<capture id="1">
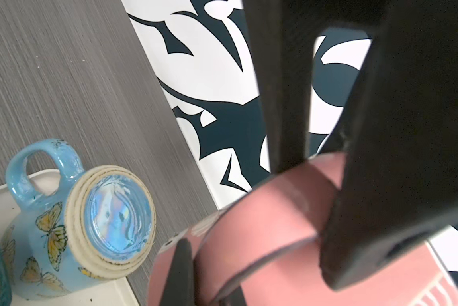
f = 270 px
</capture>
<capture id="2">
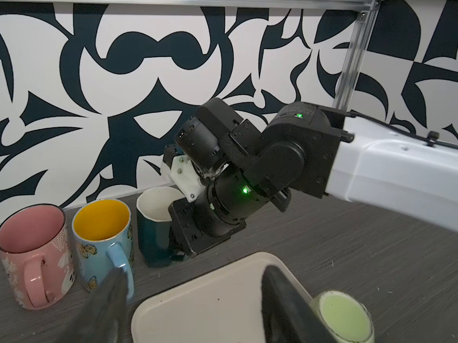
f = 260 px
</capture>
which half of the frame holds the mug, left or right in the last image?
left
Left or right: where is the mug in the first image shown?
left
